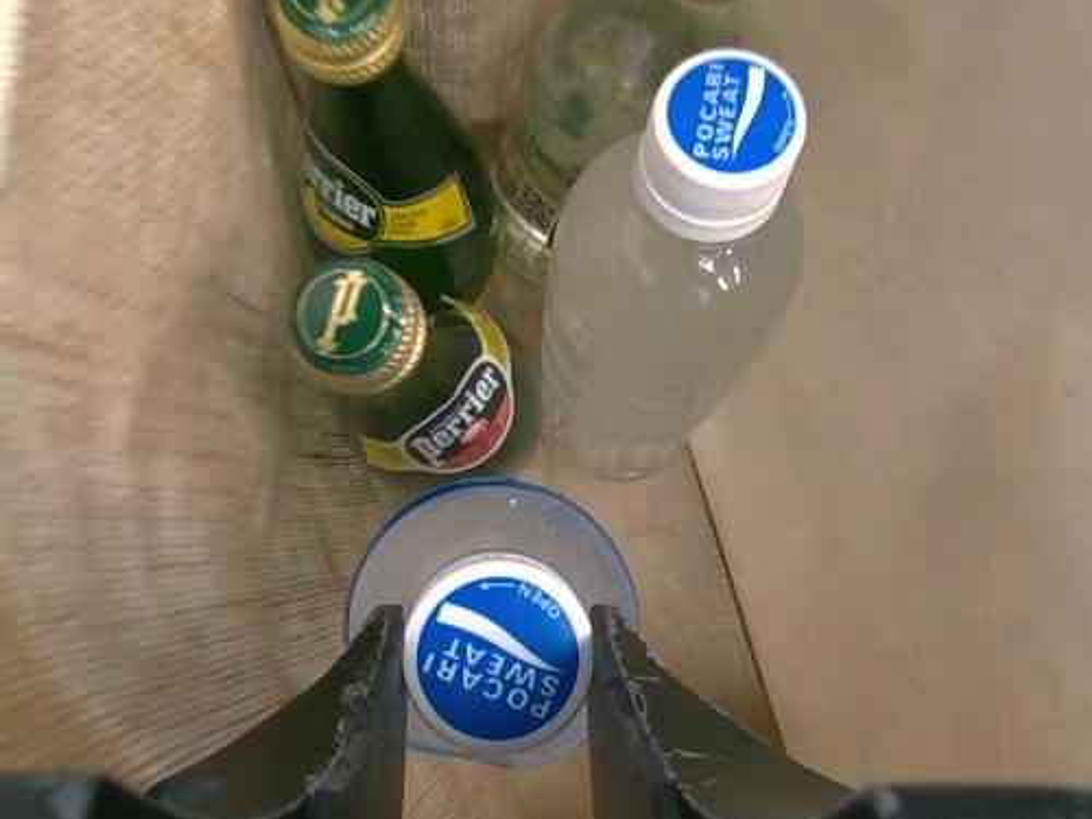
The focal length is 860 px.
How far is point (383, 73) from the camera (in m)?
0.201
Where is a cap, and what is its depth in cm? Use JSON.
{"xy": [728, 125], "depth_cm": 16.0}
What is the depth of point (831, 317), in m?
0.283
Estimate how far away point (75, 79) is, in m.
0.144
